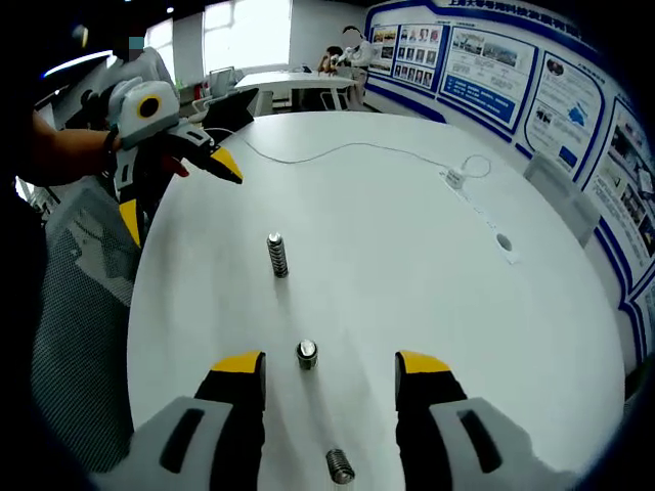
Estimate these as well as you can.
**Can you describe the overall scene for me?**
A gripper is held over a white table in a bright room, with a few small metal pieces standing on the tabletop. Another gripper with yellow-tipped fingers is held at the left. Display panels line the wall on the right, and there is another table by the windows at the back.

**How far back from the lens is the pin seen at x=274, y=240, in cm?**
18.8

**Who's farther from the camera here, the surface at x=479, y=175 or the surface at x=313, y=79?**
surface at x=313, y=79

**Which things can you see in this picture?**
I can see a white table, three small metal pieces, two grippers with yellow-tipped fingers, a white cable with a power strip, wall display panels, and another table in the background.

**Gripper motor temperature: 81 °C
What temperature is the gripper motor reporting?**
The gripper motor is reporting 81 °C.

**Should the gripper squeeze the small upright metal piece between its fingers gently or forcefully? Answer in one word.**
Gently

